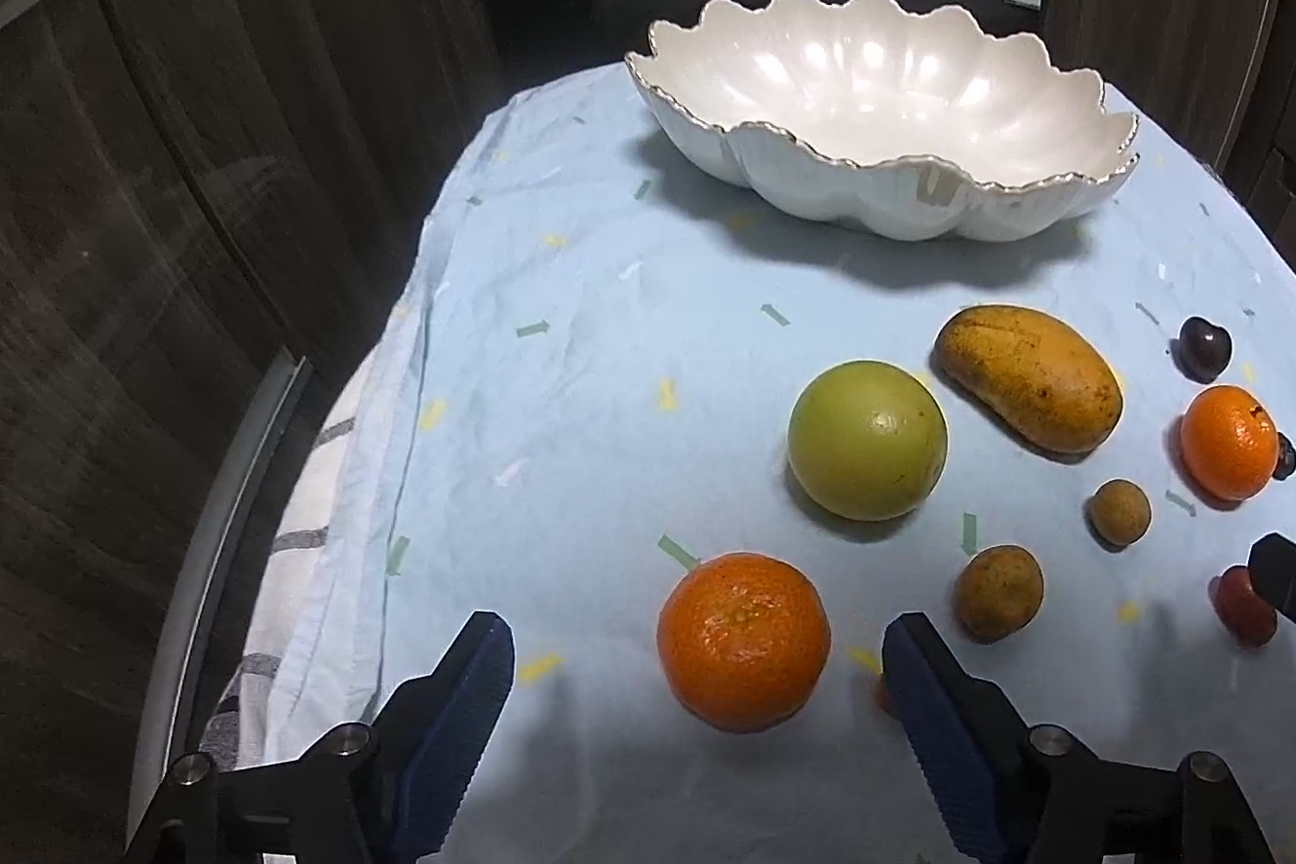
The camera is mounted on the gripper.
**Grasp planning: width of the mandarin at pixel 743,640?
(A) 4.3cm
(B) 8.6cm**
(A) 4.3cm

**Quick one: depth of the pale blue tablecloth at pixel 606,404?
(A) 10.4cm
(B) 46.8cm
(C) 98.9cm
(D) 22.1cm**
(D) 22.1cm

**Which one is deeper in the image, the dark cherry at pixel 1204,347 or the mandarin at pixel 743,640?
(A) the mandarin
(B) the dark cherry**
(B) the dark cherry

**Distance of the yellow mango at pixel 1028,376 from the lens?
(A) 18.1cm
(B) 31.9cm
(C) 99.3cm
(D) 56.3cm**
(A) 18.1cm

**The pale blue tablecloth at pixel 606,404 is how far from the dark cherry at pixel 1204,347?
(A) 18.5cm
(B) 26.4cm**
(B) 26.4cm

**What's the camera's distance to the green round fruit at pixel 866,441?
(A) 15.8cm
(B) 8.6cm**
(A) 15.8cm

